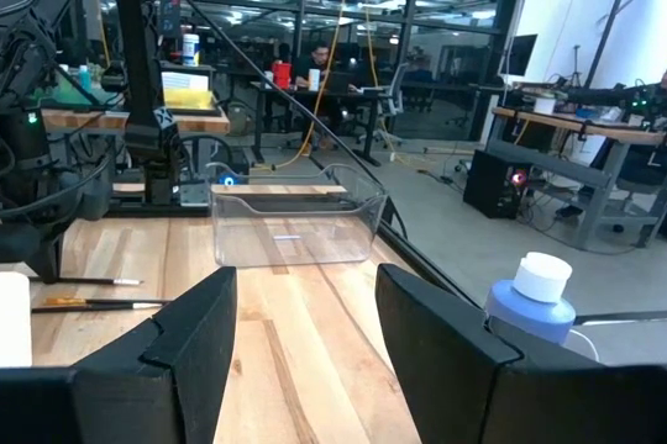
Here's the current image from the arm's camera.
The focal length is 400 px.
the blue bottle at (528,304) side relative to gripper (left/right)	Right.
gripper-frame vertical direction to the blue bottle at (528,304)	Down.
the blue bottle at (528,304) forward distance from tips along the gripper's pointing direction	127 millimeters.
